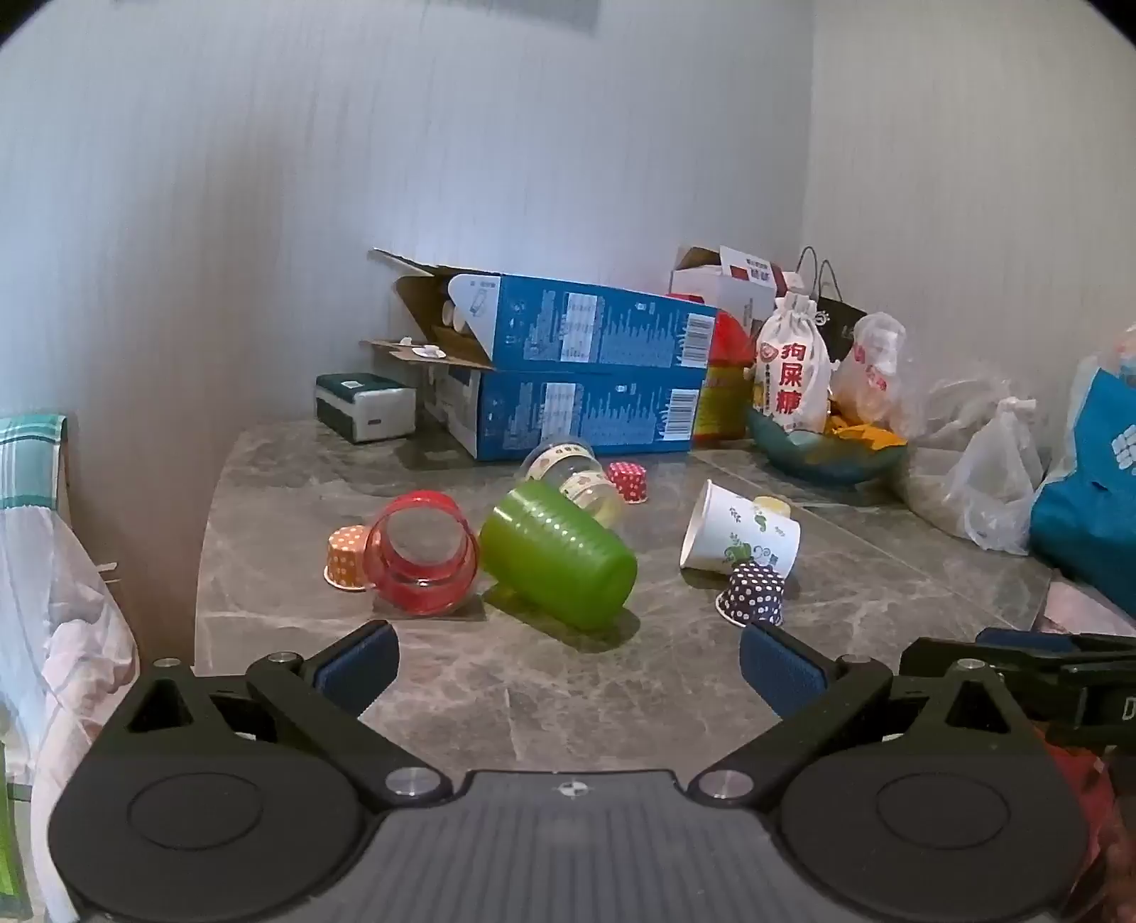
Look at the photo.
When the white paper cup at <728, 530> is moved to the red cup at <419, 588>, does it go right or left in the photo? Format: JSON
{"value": "left"}
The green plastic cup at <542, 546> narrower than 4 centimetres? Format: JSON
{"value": false}
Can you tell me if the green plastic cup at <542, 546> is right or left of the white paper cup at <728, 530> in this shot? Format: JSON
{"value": "left"}
